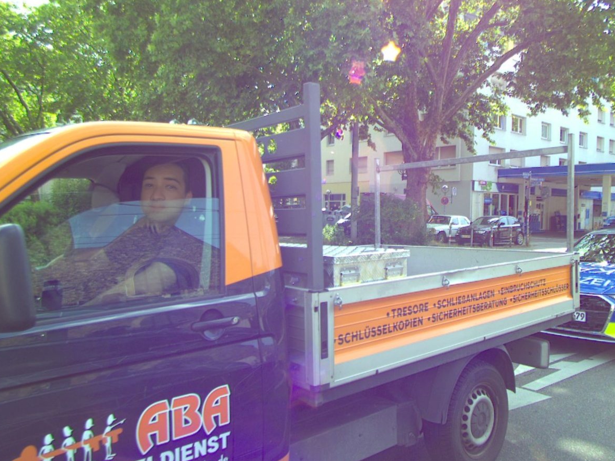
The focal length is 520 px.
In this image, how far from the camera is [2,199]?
1.60m

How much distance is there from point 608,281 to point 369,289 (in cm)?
303

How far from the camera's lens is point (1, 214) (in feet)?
5.09

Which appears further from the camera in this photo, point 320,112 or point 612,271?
point 612,271

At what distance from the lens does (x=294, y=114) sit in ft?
7.45

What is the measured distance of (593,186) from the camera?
5032cm

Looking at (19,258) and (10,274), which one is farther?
(10,274)

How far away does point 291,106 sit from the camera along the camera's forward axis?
227cm

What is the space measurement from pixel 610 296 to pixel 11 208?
5975mm

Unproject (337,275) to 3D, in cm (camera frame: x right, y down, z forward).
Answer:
(28, 41, 491)

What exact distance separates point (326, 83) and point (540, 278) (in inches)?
83.4

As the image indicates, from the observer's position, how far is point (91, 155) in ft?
6.09

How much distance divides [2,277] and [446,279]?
3.73 m

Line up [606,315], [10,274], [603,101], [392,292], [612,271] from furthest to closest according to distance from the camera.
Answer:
[603,101], [612,271], [606,315], [392,292], [10,274]

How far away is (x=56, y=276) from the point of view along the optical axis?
208 cm

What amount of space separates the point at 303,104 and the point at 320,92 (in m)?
0.09

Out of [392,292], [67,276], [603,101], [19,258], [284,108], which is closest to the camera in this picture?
[19,258]

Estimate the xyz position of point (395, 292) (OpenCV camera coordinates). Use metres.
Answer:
(0.78, 0.53, 4.61)

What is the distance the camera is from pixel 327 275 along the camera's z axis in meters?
4.86

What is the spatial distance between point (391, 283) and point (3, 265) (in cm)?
400

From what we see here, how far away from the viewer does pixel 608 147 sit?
5381 centimetres

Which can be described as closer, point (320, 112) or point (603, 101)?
point (320, 112)

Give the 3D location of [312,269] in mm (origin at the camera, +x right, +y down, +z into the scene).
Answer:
(43, 342, 4711)
